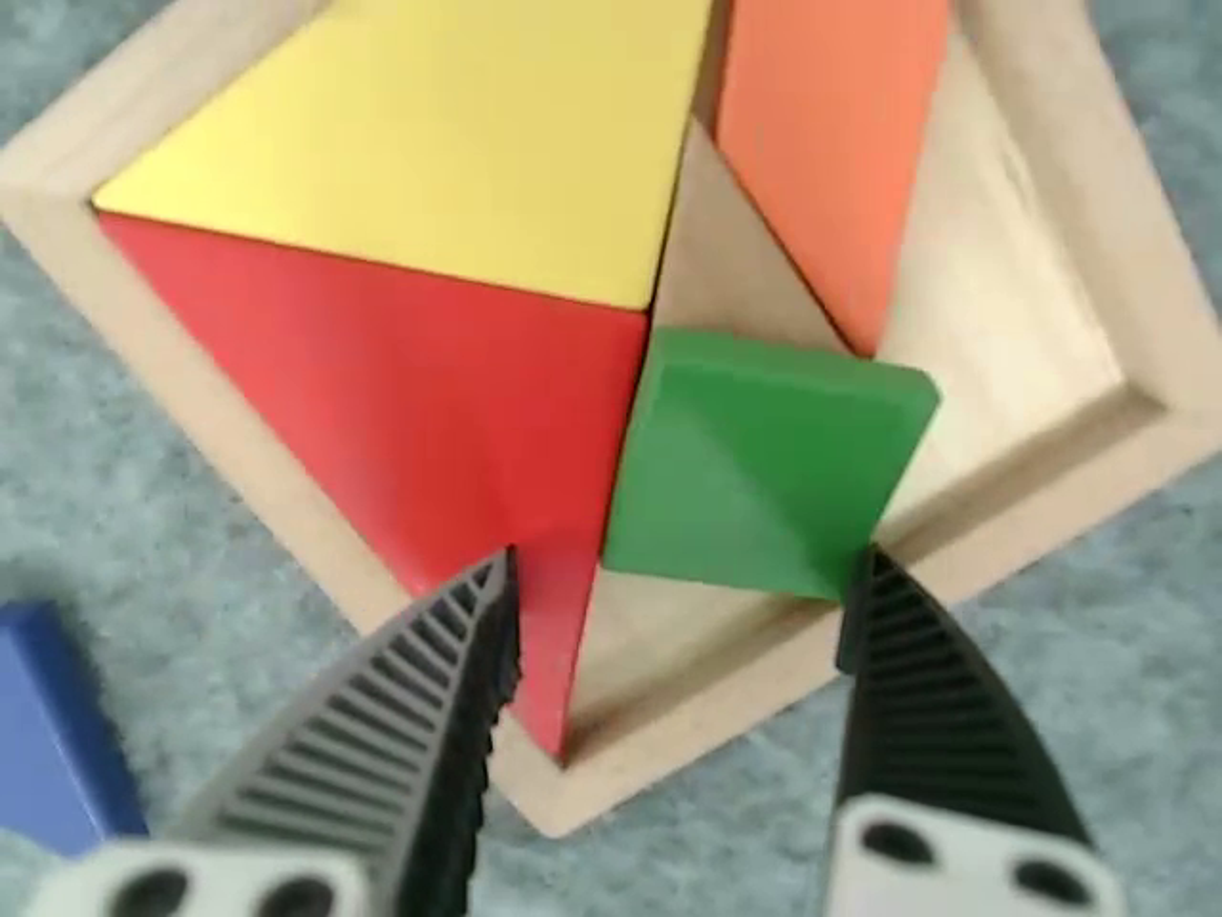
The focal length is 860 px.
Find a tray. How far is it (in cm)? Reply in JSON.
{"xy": [1032, 493], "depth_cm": 12.5}
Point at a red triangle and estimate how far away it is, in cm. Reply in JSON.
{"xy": [384, 402], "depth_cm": 11.4}
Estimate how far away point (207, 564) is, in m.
0.130
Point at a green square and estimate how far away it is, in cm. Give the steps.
Position in the image: (764, 461)
Endpoints: (624, 444), (893, 492)
Span in the image = sqrt((893 - 624)**2 + (492 - 444)**2) = 273 px
Actual span ~ 3.6 cm
Distance from the camera = focal length * actual span / span in the image = 860 * 3.6 / 273 = 11.3 cm
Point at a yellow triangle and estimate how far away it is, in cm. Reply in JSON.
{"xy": [442, 155], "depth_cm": 10.5}
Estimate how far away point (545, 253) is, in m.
0.108
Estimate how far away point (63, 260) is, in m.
0.108
